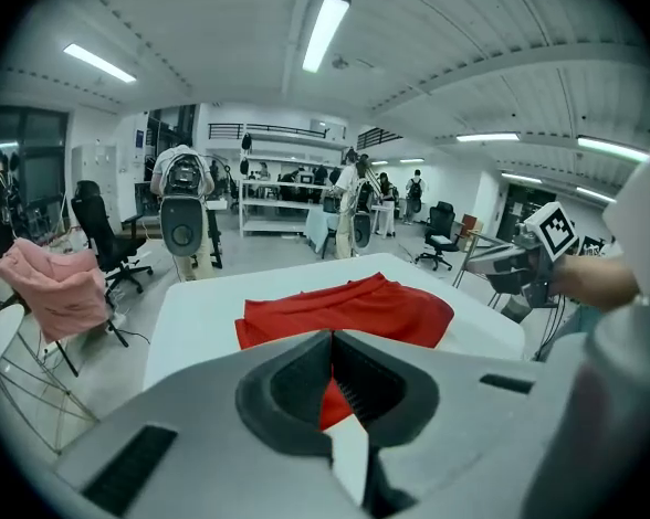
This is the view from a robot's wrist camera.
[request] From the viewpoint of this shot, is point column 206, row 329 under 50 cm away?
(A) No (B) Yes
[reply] B
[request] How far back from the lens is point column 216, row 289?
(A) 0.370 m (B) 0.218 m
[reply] A
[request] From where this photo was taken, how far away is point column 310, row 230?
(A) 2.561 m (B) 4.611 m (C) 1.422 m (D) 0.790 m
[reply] A
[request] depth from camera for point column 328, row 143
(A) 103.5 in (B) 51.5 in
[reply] A
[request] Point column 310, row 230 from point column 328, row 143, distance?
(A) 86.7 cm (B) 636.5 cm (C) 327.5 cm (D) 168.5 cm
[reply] D
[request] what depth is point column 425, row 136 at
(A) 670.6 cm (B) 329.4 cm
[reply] B
